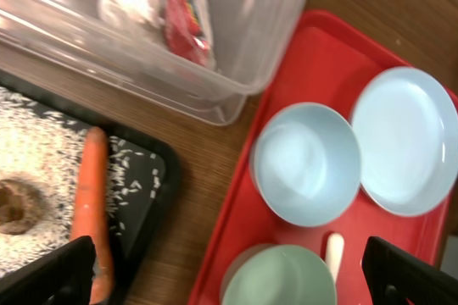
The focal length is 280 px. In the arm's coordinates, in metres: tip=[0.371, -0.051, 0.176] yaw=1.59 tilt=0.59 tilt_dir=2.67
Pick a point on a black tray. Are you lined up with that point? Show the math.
Black tray: at (142, 215)
Going straight down, the gripper lands at: (175, 198)
Error right in the picture ≈ -0.029 m
Error up in the picture ≈ -0.018 m
Picture right, in the arm's axes = (cos(yaw), sin(yaw)) = (cos(1.59), sin(1.59)) = (-0.019, 1.000)
Picture up, in the arm's axes = (-sin(yaw), cos(yaw)) = (-1.000, -0.019)
Move = error right · picture right + error up · picture up = -0.029 · (-0.019, 1.000) + (-0.018) · (-1.000, -0.019) = (0.019, -0.029) m
Goal = tip + move = (0.371, -0.051) + (0.019, -0.029) = (0.390, -0.080) m
Length of the move = √(0.019² + (-0.029)²) = 0.035 m
Lined up (within 0.02 m)? 0.035 ≥ 0.02, so no
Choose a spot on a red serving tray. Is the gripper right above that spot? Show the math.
Red serving tray: at (334, 59)
Going straight down, the gripper lands at: (175, 198)
Error right in the picture ≈ 0.187 m
Error up in the picture ≈ 0.161 m
Picture right, in the arm's axes = (cos(yaw), sin(yaw)) = (cos(1.59), sin(1.59)) = (-0.019, 1.000)
Picture up, in the arm's axes = (-sin(yaw), cos(yaw)) = (-1.000, -0.019)
Move = error right · picture right + error up · picture up = 0.187 · (-0.019, 1.000) + 0.161 · (-1.000, -0.019) = (-0.165, 0.184) m
Goal = tip + move = (0.371, -0.051) + (-0.165, 0.184) = (0.206, 0.133) m
Length of the move = √((-0.165)² + 0.184²) = 0.247 m
Lined up (within 0.02 m)? 0.247 ≥ 0.02, so no
